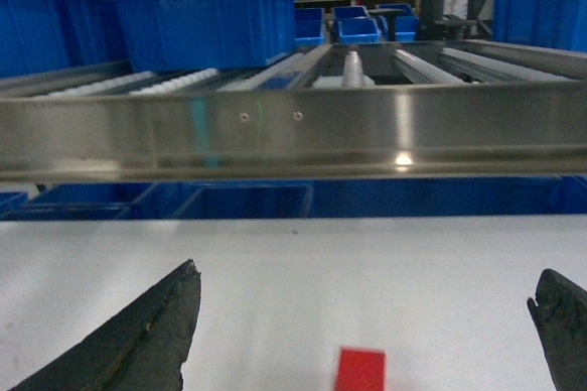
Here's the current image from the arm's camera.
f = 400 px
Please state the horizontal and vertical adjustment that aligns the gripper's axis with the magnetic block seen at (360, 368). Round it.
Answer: 1 cm to the right, 19 cm down
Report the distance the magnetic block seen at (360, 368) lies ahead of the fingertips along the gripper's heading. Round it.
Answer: 11 cm
